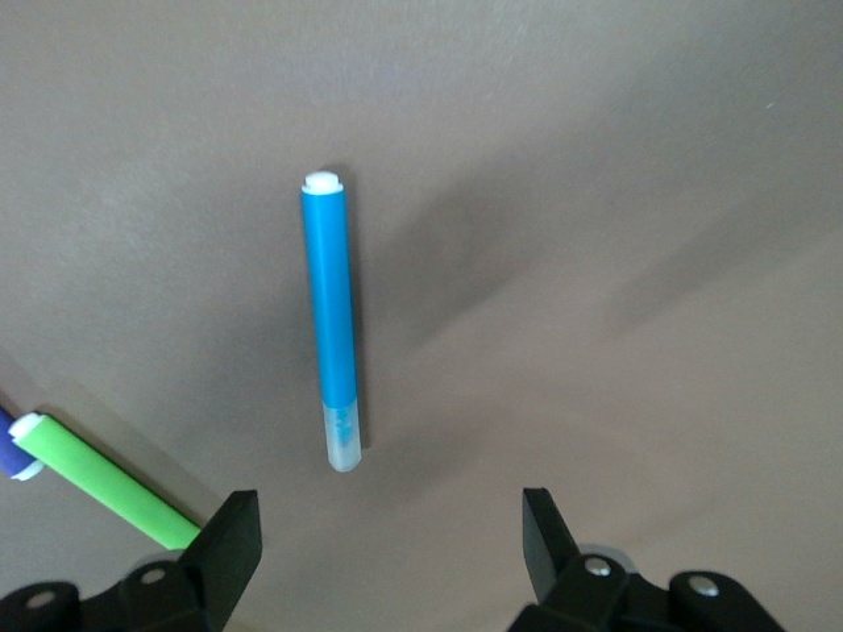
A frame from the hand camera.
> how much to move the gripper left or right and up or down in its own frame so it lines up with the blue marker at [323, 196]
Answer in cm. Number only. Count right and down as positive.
[-2.5, -10.0]
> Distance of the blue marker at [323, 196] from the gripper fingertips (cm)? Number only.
10.7
